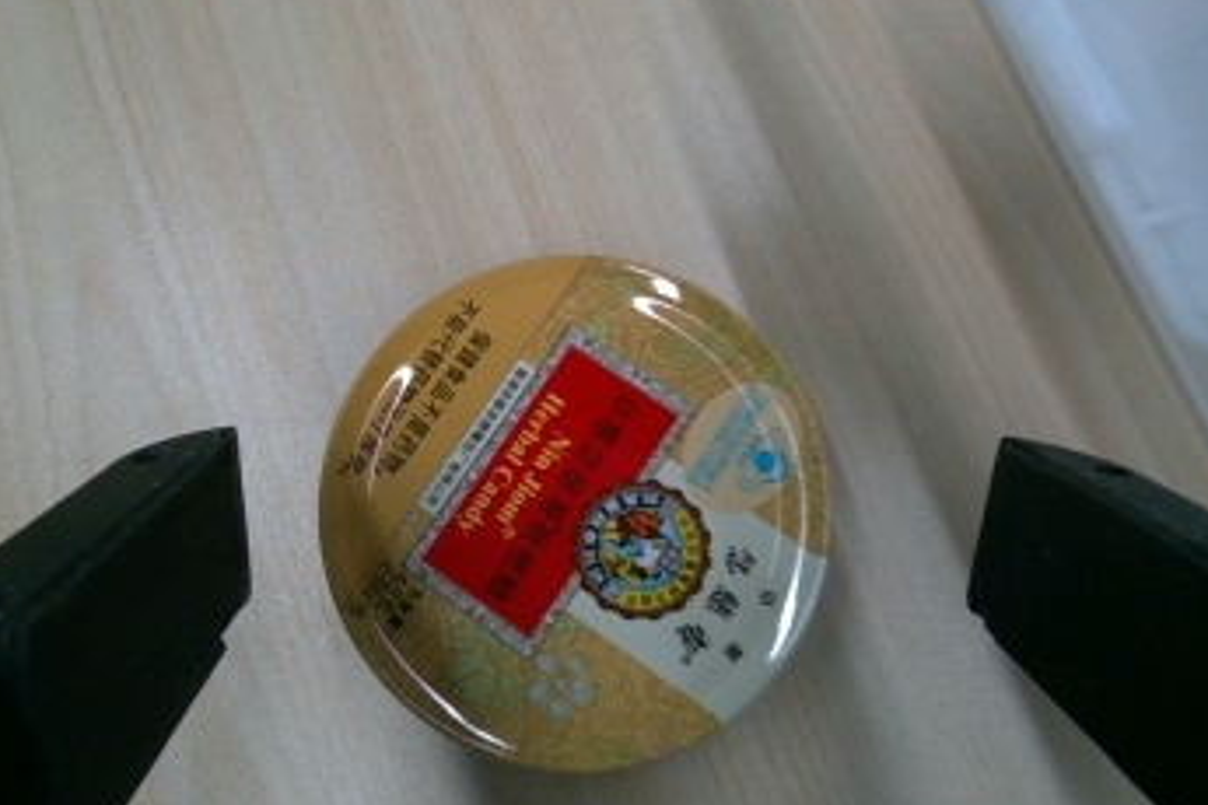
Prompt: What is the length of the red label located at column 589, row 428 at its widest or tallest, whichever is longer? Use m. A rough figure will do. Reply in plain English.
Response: The longest visible dimension of the red label located at column 589, row 428 is 0.04 metres.

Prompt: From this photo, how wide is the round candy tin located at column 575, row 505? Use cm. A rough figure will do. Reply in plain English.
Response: The round candy tin located at column 575, row 505 has a width of 7 centimetres.

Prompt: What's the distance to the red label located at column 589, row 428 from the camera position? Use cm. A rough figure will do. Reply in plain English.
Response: From where the picture was taken, the red label located at column 589, row 428 is about 11 centimetres away.

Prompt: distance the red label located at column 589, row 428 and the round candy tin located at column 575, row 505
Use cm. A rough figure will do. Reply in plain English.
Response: The distance separating the red label located at column 589, row 428 and the round candy tin located at column 575, row 505 is roughly 1 centimetre.

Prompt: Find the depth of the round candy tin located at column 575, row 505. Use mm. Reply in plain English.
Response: Measured from the camera, the round candy tin located at column 575, row 505 is 104 millimetres away.

